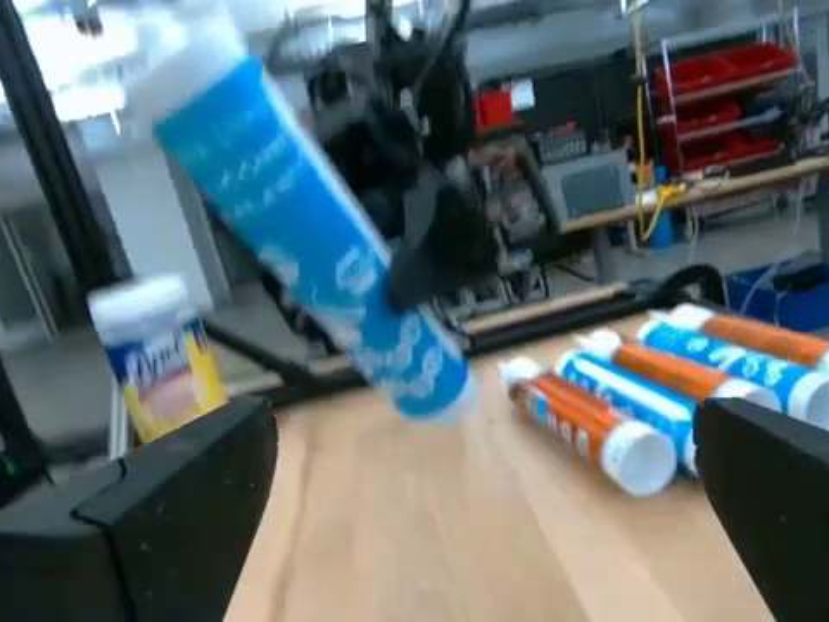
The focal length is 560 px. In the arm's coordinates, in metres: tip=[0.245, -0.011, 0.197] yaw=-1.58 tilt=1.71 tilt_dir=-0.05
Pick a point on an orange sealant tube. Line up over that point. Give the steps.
Orange sealant tube: pixel (632, 455)
Where the gripper would land: below the image
Error right in the image ~ 0.093 m
Error up in the image ~ 0.261 m
Image right, in the arm's axes = (cos(yaw), sin(yaw)) = (cos(-1.58), sin(-1.58)) = (-0.009, -1.000)
Image up, in the arm's axes = (-sin(yaw), cos(yaw)) = (1.000, -0.009)
Move = error right * image right + error up * image up = 0.093 * (-0.009, -1.000) + 0.261 * (1.000, -0.009) = (0.260, -0.095) m
New position = tip + move = (0.245, -0.011) + (0.260, -0.095) = (0.505, -0.106) m
Distance to move = sqrt(0.260**2 + (-0.095)**2) = 0.277 m
Lined up to begin with (within 0.02 m)? 0.277 >= 0.02, so no
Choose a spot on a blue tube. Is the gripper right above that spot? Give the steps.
Blue tube: pixel (258, 165)
Where the gripper would land: below the image
Error right in the image ~ -0.058 m
Error up in the image ~ 0.108 m
Image right, in the arm's axes = (cos(yaw), sin(yaw)) = (cos(-1.58), sin(-1.58)) = (-0.009, -1.000)
Image up, in the arm's axes = (-sin(yaw), cos(yaw)) = (1.000, -0.009)
Move = error right * image right + error up * image up = -0.058 * (-0.009, -1.000) + 0.108 * (1.000, -0.009) = (0.109, 0.057) m
New position = tip + move = (0.245, -0.011) + (0.109, 0.057) = (0.354, 0.046) m
Distance to move = sqrt(0.109**2 + 0.057**2) = 0.123 m
Lined up (within 0.02 m)? 0.123 >= 0.02, so no
